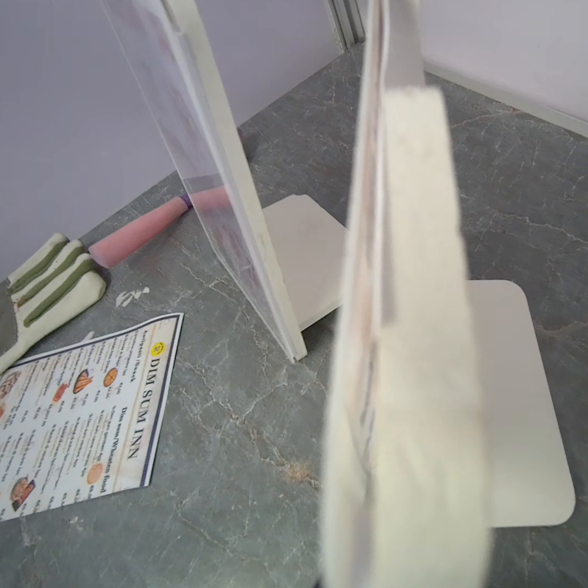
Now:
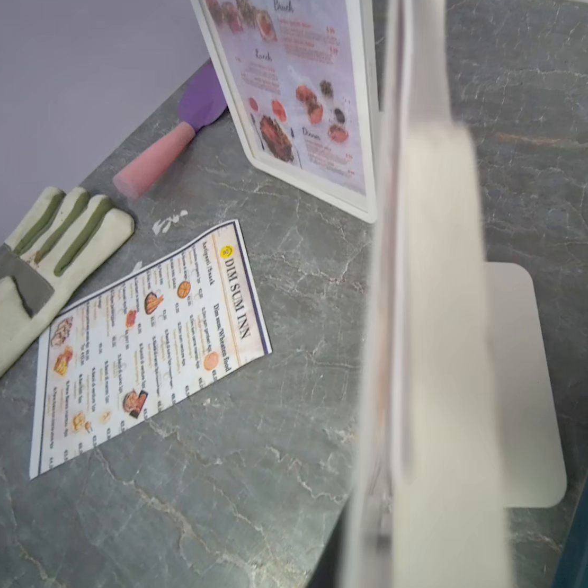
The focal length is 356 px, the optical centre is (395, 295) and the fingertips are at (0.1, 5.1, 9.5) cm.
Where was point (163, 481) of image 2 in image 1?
out of view
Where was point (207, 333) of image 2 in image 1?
[105, 439]
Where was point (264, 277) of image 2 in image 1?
[178, 390]
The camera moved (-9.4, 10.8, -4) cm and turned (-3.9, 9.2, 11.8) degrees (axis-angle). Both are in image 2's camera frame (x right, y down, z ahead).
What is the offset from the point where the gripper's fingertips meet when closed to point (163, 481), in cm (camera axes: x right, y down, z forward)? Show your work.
In image 1: out of view, so can't triangulate
Estimated depth ~ 25.4 cm
Right of the camera ~ -16.6 cm
Down from the camera ~ 12.4 cm
Offset = (right, down, depth) - fingertips = (-16.6, 12.4, 25.4) - (0.1, 5.1, 9.5) = (-16.7, 7.3, 15.9) cm
Would closing now pinch that exact spot? no
